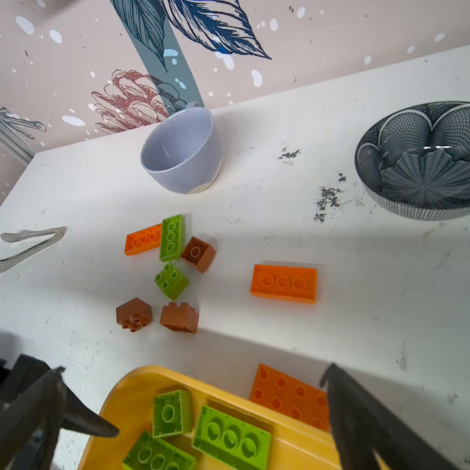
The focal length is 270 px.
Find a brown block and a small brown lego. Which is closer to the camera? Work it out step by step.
Brown block: pixel (198, 253), depth ≈ 32.5 cm
Small brown lego: pixel (180, 317), depth ≈ 28.2 cm
Compare the depths: 28.2 < 32.5
Closer to the camera: small brown lego
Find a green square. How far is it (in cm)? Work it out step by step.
Position in the image: (172, 412)
Edge pixels: (153, 414), (190, 412)
Size in pixels = √((190 − 153)² + (414 − 412)²) = 37 px
Real size ≈ 3.6 cm
Distance = focal length × real size / size in pixels = 270 × 3.6 / 37 = 26.3 cm
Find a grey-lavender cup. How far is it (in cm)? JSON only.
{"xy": [190, 138], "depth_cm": 42.1}
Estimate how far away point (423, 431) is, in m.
0.19
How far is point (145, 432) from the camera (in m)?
0.26
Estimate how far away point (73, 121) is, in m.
0.68
